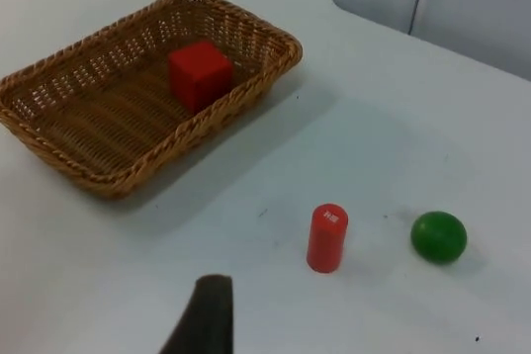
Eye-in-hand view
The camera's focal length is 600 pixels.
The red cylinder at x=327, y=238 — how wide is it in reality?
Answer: approx. 2.9 centimeters
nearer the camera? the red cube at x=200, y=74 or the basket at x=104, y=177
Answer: the basket
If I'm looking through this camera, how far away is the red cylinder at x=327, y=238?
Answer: approx. 47.4 centimeters
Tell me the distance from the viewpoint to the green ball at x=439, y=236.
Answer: approx. 49.1 centimeters
